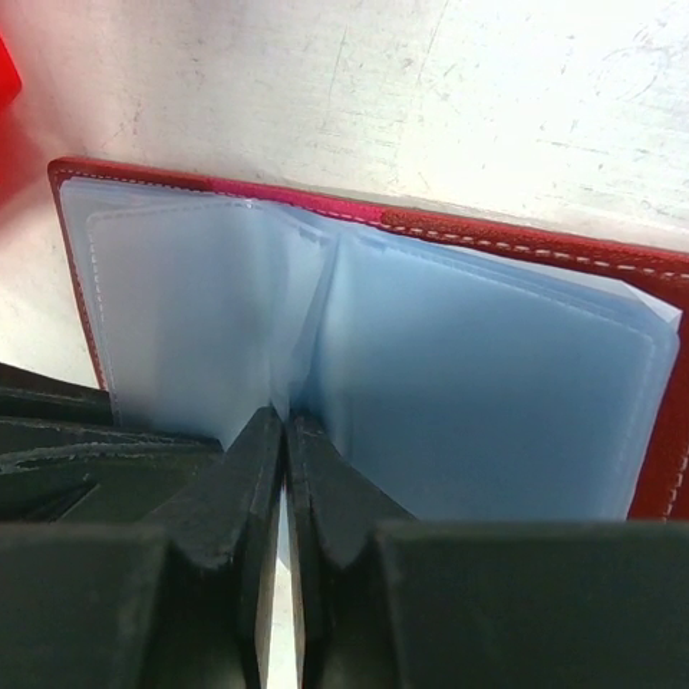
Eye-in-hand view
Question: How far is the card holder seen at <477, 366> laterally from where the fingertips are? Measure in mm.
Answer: 34 millimetres right

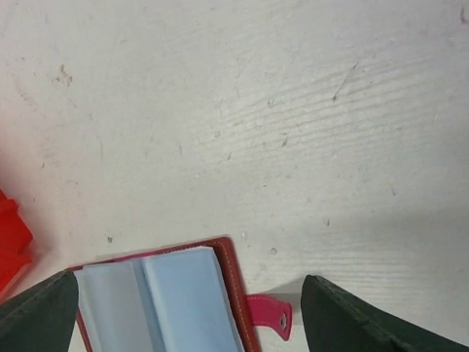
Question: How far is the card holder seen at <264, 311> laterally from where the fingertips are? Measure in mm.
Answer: 47 millimetres right

